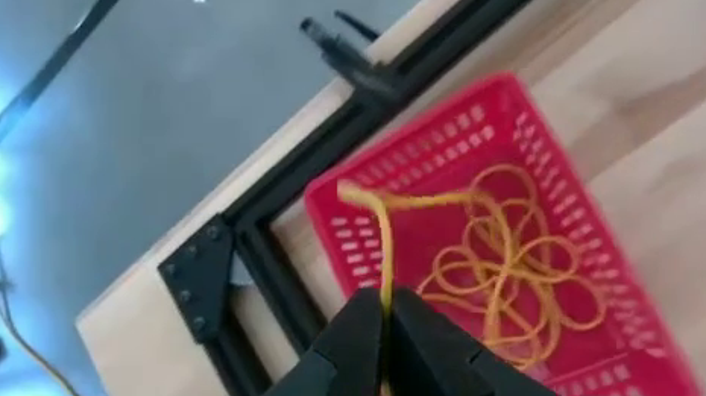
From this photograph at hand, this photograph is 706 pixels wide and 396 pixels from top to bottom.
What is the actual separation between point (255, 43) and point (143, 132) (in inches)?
18.25

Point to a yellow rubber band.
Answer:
(386, 260)

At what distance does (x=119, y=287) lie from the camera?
0.353 meters

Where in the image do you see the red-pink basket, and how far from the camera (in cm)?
[641, 305], 19.0 cm

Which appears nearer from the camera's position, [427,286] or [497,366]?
[497,366]

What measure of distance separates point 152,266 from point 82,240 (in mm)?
1466

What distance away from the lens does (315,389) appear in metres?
0.061

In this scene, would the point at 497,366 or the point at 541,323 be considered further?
the point at 541,323

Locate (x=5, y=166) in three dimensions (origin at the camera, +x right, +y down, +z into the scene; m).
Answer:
(-1.284, -0.118, 1.777)

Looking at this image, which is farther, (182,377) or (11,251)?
(11,251)

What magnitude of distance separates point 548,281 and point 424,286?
62mm

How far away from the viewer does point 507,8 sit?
26.4 cm

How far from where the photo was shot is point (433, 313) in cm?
8.8

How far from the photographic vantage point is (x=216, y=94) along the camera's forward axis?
143.1cm

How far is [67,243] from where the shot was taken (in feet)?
5.311

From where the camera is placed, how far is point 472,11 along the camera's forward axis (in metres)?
0.263

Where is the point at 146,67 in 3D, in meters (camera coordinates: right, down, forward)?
(-0.649, -0.409, 1.548)

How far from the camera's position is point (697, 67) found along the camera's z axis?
0.777ft

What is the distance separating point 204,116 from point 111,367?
117.6cm
